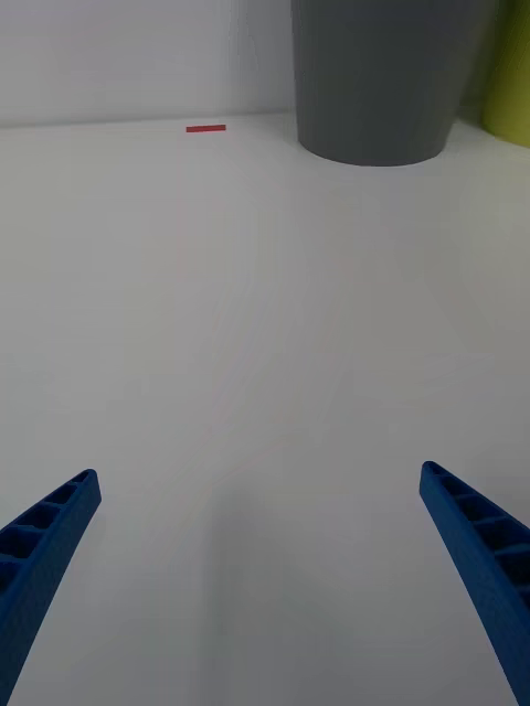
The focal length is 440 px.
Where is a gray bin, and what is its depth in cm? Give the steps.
Location: (358, 82)
Edge pixels: (296, 82), (465, 82)
Span in the image = 465 - 296 = 169 px
Actual span ≈ 15.2 cm
Distance = focal length * actual span / span in the image = 440 * 15.2 / 169 = 39.6 cm
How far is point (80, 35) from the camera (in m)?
0.449
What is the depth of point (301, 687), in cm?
13.7
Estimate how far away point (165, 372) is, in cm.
23.2
